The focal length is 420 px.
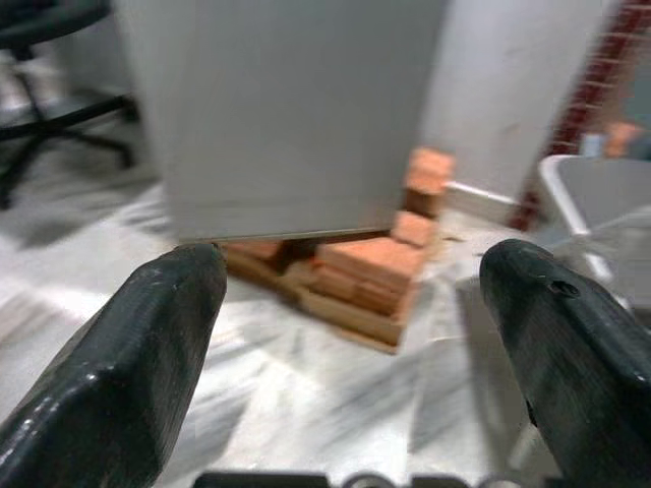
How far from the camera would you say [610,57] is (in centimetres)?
85.8

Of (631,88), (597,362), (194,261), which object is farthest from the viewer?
(631,88)

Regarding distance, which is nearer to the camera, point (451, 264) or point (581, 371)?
point (581, 371)

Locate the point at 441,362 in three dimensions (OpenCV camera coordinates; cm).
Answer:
(24.4, 25.1, 87.6)

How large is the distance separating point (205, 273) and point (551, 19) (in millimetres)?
1045

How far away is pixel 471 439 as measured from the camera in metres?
0.767

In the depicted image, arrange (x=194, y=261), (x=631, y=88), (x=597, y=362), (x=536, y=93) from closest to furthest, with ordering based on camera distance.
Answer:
(x=597, y=362) < (x=194, y=261) < (x=631, y=88) < (x=536, y=93)

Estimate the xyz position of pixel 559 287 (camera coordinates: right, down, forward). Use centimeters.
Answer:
(4.3, 0.8, 7.5)

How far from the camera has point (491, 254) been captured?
0.327 feet

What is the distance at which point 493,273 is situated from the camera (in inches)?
3.80

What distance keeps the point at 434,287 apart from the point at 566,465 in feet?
3.206

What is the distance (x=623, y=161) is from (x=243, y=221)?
0.704m

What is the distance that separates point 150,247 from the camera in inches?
41.60

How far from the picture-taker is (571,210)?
609 mm

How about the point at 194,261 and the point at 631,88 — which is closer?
the point at 194,261

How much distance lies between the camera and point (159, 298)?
0.225 feet

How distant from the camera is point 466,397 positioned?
82.5 centimetres

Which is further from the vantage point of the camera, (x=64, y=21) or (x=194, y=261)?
(x=64, y=21)

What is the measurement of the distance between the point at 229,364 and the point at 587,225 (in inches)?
26.73

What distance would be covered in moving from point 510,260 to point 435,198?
934 mm

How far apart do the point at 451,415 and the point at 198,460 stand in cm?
47.1

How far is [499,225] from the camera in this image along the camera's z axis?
3.969 ft

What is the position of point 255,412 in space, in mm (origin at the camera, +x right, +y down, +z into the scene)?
(-134, 317, 780)
